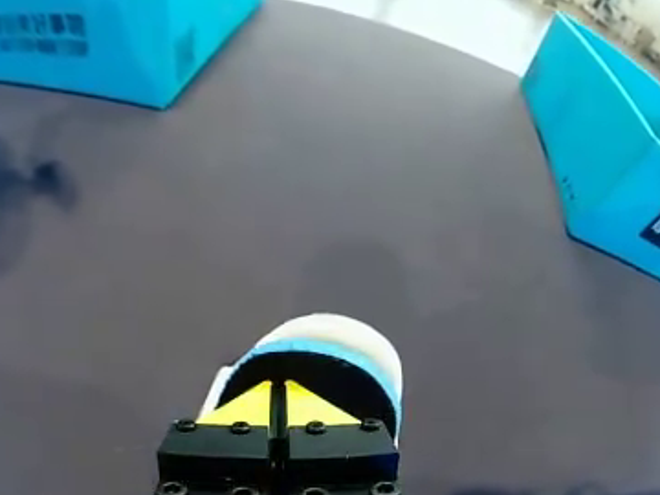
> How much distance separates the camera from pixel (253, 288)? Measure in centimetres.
roughly 23.8 centimetres
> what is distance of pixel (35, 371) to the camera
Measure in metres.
roughly 0.172 metres
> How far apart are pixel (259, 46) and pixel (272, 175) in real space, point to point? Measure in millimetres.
roughly 209 millimetres
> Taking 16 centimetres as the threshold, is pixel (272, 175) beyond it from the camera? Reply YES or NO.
YES
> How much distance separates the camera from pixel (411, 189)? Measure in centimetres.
roughly 32.0 centimetres
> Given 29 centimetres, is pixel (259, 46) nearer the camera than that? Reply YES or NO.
NO
